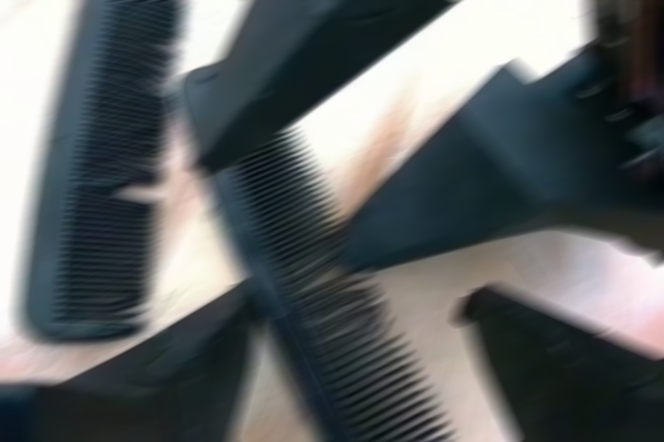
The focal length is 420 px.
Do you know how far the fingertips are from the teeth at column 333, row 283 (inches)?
Around 0.4 in, I'd say.
